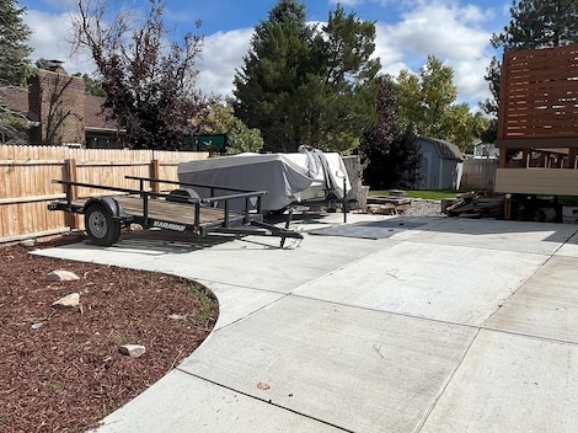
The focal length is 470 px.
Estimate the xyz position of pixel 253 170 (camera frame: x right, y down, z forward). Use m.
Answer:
(-0.74, -0.96, 9.74)

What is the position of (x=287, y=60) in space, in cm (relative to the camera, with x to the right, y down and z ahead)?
(-10, -669, 2023)

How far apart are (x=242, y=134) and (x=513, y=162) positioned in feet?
31.2

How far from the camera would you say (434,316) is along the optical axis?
184 inches

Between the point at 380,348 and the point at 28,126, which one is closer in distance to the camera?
the point at 380,348

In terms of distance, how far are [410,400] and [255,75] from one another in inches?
747

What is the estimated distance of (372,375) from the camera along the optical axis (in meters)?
3.43

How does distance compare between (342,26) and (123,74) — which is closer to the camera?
(123,74)

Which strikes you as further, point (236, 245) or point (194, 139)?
point (194, 139)

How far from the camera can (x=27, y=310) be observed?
4.61 metres

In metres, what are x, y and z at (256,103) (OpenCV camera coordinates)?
(-1.41, -4.81, 20.03)

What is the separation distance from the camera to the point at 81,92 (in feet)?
65.8

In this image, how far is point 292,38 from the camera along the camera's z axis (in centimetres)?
2029

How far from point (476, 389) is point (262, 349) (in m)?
1.64

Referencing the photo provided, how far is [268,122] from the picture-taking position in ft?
66.8

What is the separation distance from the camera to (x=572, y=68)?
455 inches

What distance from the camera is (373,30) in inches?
808

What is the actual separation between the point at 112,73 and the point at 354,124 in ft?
32.7

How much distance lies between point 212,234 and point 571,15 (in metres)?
24.8

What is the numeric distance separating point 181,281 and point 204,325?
1.60 metres

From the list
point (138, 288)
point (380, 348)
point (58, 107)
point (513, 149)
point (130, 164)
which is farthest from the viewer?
point (58, 107)

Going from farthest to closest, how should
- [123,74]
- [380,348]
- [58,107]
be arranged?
[58,107] → [123,74] → [380,348]

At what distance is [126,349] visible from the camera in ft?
12.2
